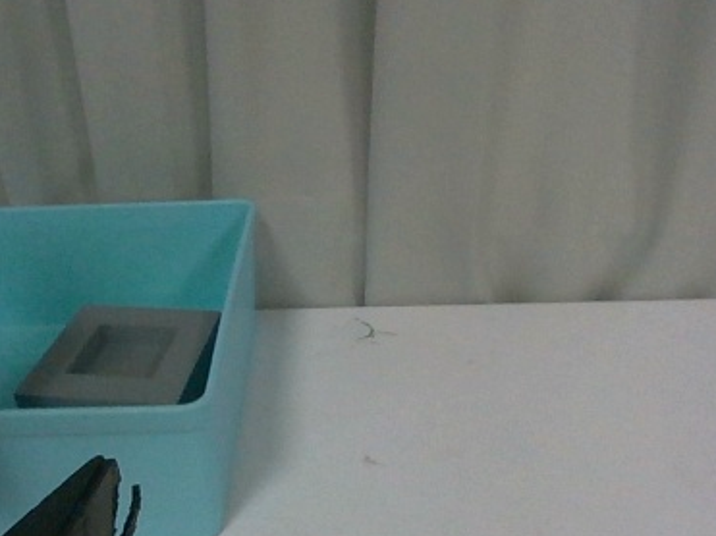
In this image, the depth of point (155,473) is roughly 14.9 inches.
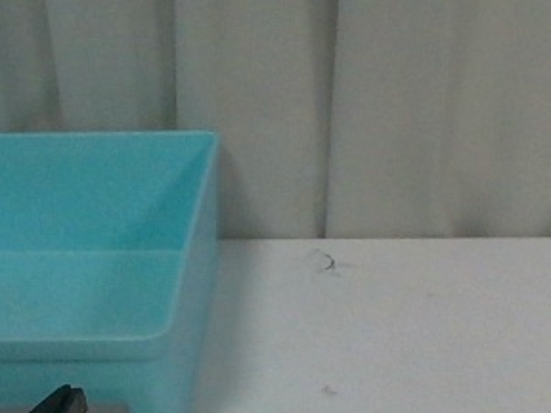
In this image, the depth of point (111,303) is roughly 21.7 inches.
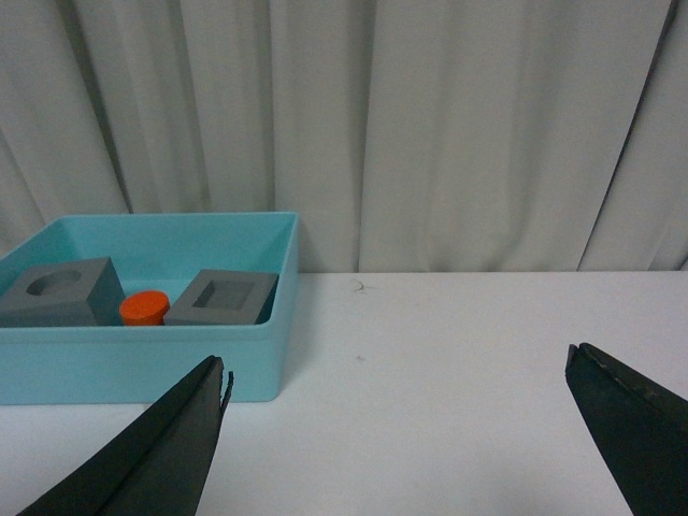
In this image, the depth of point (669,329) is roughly 20.0 inches.
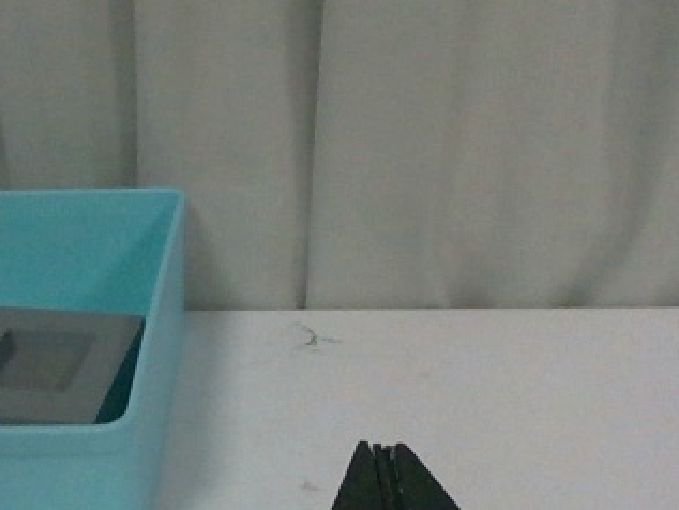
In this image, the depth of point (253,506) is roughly 17.7 inches.
